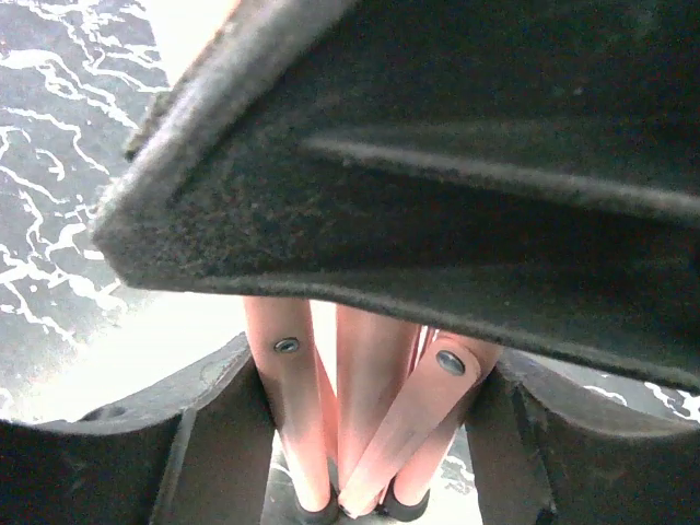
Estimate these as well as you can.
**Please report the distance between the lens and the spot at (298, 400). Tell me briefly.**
Relative to the camera, the spot at (298, 400) sits at a depth of 4.3 inches.

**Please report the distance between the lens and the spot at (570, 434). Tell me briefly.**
Relative to the camera, the spot at (570, 434) sits at a depth of 2.4 inches.

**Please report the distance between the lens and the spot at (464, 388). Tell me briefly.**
Relative to the camera, the spot at (464, 388) sits at a depth of 3.7 inches.

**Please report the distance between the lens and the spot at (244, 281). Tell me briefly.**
Relative to the camera, the spot at (244, 281) sits at a depth of 2.4 inches.

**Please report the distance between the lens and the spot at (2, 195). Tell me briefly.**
Relative to the camera, the spot at (2, 195) sits at a depth of 11.0 inches.

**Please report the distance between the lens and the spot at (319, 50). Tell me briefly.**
Relative to the camera, the spot at (319, 50) sits at a depth of 1.6 inches.

